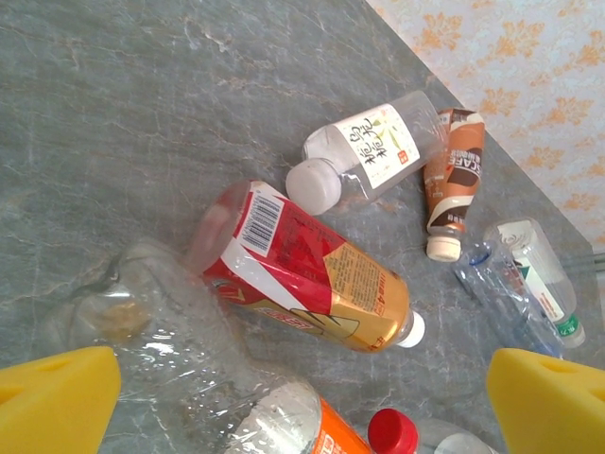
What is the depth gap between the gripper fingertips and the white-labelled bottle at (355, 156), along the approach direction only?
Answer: 21 centimeters
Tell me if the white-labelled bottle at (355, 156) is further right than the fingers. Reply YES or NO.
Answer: YES
